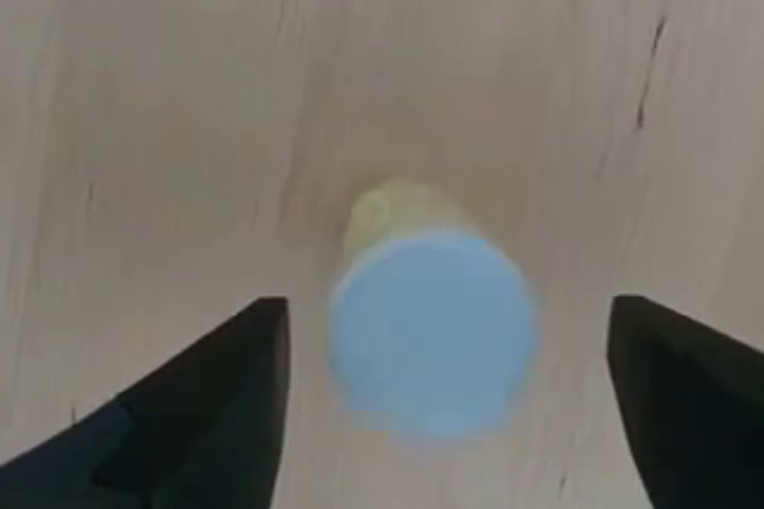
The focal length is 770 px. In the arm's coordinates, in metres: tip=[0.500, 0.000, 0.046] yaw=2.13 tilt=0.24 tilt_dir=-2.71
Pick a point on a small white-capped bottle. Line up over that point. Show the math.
Small white-capped bottle: pixel (433, 335)
Going straight down, the gripper lands at: (462, 336)
Offset right in the image ≈ -0.006 m
Offset up in the image ≈ 0.006 m
Image right, in the arm's axes = (cos(yaw), sin(yaw)) = (cos(2.13), sin(2.13)) = (-0.531, 0.848)
Image up, in the arm's axes = (-sin(yaw), cos(yaw)) = (-0.848, -0.531)
Move = offset right × image right + offset up × image up = -0.006 × (-0.531, 0.848) + 0.006 × (-0.848, -0.531) = (-0.002, -0.008) m
Target = tip + move = (0.500, 0.000) + (-0.002, -0.008) = (0.498, -0.008) m
Length of the move = √((-0.002)² + (-0.008)²) = 0.008 m
Lined up before the move (within 0.02 m)? 0.008 < 0.02, so yes
